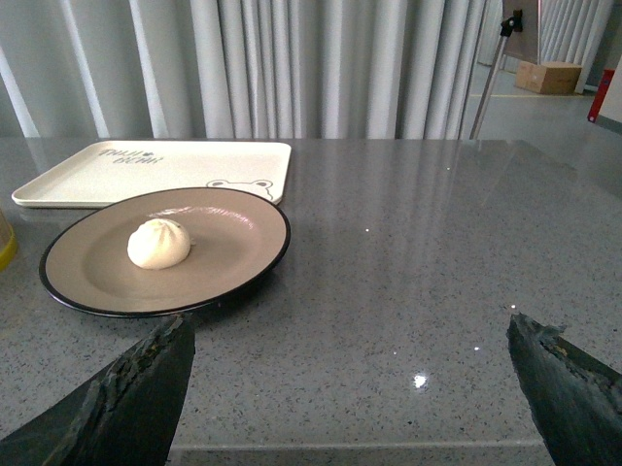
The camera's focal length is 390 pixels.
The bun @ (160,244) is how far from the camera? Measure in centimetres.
Approx. 35.8 centimetres
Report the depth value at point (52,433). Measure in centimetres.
Approx. 6.2 centimetres
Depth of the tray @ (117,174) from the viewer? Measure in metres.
Approx. 0.631 metres
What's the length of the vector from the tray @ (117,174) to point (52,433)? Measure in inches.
Approx. 25.5 inches
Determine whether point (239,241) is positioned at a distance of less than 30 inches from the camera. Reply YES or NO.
YES
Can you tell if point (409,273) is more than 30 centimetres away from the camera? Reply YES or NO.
YES
